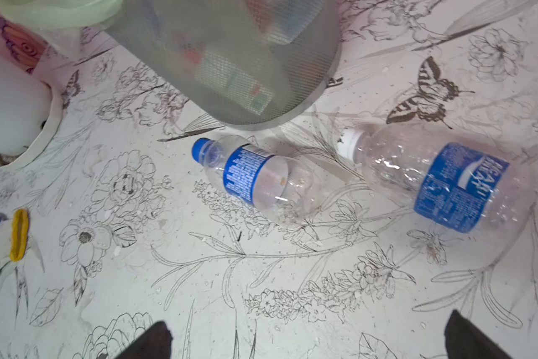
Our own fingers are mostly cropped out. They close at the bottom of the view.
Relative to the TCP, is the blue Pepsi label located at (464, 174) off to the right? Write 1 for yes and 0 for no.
1
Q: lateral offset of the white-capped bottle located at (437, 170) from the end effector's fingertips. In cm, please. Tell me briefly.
Maybe 10.1cm to the right.
